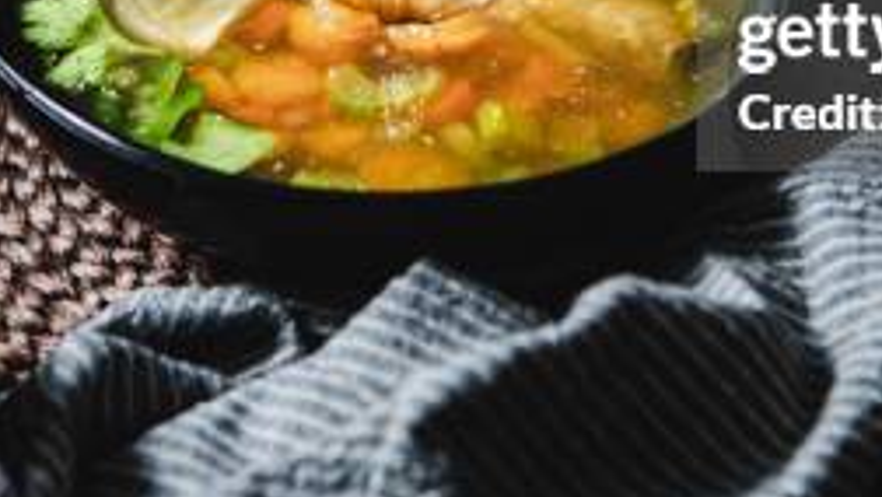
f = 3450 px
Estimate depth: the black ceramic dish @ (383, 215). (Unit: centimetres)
74.0 centimetres
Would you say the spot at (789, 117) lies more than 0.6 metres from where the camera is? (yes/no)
yes
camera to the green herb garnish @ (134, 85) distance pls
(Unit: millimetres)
798 millimetres
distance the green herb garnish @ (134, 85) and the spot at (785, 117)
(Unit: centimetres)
15.1 centimetres
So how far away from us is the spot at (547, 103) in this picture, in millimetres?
802 millimetres
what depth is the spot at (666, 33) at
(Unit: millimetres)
821 millimetres
